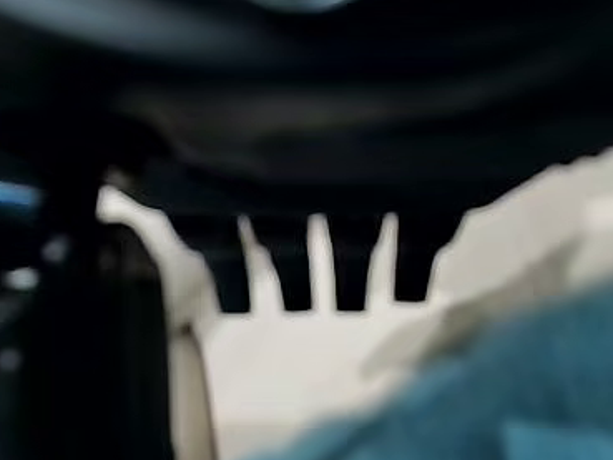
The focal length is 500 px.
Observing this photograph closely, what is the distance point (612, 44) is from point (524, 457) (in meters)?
0.067

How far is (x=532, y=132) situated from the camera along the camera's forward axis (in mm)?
65

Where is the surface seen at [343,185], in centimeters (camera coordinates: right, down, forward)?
(0.6, -0.7, 7.8)

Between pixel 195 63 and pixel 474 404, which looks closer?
pixel 195 63

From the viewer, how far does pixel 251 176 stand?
76mm

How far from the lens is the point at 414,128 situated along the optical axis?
63 millimetres

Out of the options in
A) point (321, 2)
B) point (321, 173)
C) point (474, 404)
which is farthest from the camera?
point (474, 404)

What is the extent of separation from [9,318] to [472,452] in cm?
7.7

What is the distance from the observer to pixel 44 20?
2.03 inches

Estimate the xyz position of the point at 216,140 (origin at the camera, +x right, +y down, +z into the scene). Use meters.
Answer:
(-0.011, -0.011, 0.066)

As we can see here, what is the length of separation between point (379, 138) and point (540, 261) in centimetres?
15.4

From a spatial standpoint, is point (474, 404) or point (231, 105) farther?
point (474, 404)

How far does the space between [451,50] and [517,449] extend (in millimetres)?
69

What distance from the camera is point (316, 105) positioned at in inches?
2.29

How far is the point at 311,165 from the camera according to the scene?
7.2 cm

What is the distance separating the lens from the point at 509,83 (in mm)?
56

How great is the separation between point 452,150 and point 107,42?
0.136 feet

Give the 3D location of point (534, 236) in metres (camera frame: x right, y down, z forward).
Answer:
(0.092, 0.003, 0.200)

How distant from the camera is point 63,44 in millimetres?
53

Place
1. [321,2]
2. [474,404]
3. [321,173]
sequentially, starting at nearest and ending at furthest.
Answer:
[321,2]
[321,173]
[474,404]

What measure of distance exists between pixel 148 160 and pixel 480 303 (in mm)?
175

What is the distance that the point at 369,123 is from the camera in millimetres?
61

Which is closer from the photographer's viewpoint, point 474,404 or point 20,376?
point 20,376
